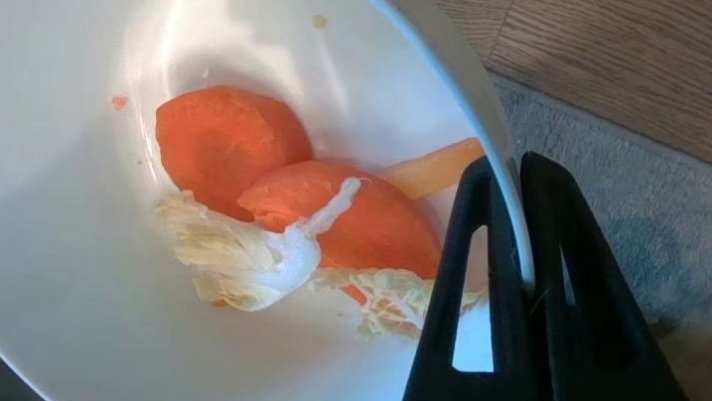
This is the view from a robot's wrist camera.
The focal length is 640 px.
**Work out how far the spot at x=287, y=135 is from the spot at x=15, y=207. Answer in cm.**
approx 5.6 cm

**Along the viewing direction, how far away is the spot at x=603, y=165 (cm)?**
I'd say 64.7 cm.

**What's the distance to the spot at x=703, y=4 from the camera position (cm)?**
Looks like 55.3 cm.

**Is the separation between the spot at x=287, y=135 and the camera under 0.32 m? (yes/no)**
Yes

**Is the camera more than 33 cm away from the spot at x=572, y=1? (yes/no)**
Yes

